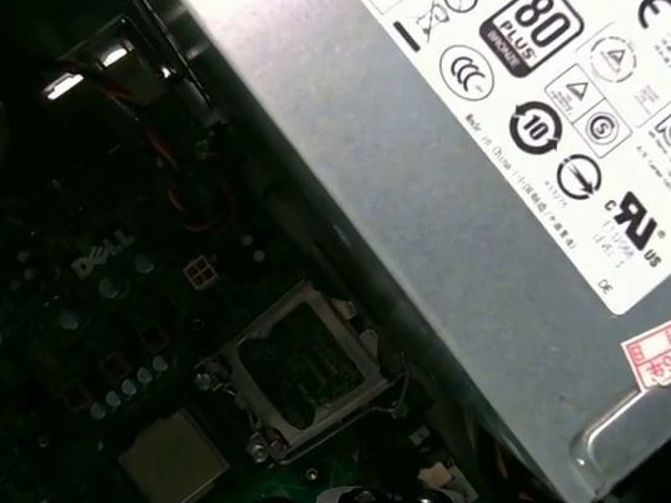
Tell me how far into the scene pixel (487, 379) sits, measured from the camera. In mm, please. 60
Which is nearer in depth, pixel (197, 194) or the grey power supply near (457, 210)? grey power supply near (457, 210)
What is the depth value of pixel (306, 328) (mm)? 187
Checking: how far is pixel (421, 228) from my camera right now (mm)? 61
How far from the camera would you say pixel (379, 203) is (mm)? 62
